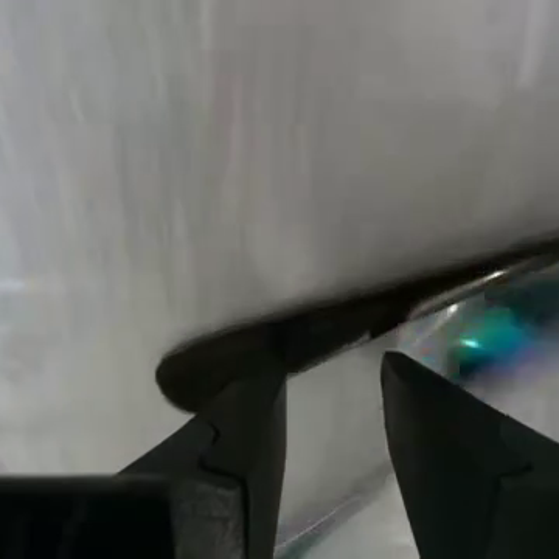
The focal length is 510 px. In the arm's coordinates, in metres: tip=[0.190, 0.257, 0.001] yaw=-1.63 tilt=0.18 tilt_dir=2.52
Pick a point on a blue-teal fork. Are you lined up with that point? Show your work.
Blue-teal fork: at (496, 336)
Going straight down, the gripper lands at: (336, 366)
Error right in the image ≈ 0.033 m
Error up in the image ≈ 0.009 m
Image right, in the arm's axes = (cos(yaw), sin(yaw)) = (cos(-1.63), sin(-1.63)) = (-0.059, -0.998)
Image up, in the arm's axes = (-sin(yaw), cos(yaw)) = (0.998, -0.059)
Move = error right * image right + error up * image up = 0.033 * (-0.059, -0.998) + 0.009 * (0.998, -0.059) = (0.007, -0.033) m
New position = tip + move = (0.190, 0.257) + (0.007, -0.033) = (0.197, 0.224) m
Length of the move = sqrt(0.007^2 + (-0.033)^2) = 0.034 m
Lined up (within 0.02 m)? 0.034 >= 0.02, so no
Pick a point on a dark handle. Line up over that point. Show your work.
Dark handle: at (253, 345)
Going straight down, the gripper lands at: (336, 366)
Error right in the image ≈ -0.018 m
Error up in the image ≈ 0.006 m
Image right, in the arm's axes = (cos(yaw), sin(yaw)) = (cos(-1.63), sin(-1.63)) = (-0.059, -0.998)
Image up, in the arm's axes = (-sin(yaw), cos(yaw)) = (0.998, -0.059)
Move = error right * image right + error up * image up = -0.018 * (-0.059, -0.998) + 0.006 * (0.998, -0.059) = (0.007, 0.018) m
New position = tip + move = (0.190, 0.257) + (0.007, 0.018) = (0.197, 0.275) m
Length of the move = sqrt(0.007^2 + 0.018^2) = 0.019 m
Lined up already (within 0.02 m)? 0.019 < 0.02, so yes
